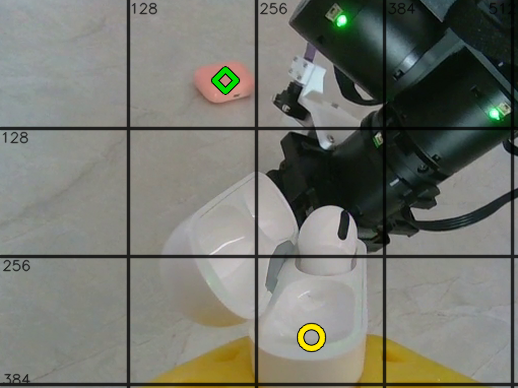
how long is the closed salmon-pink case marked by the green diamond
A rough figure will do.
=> Somewhere around 6 cm.
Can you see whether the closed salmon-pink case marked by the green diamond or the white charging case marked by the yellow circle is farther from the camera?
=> That's the closed salmon-pink case.
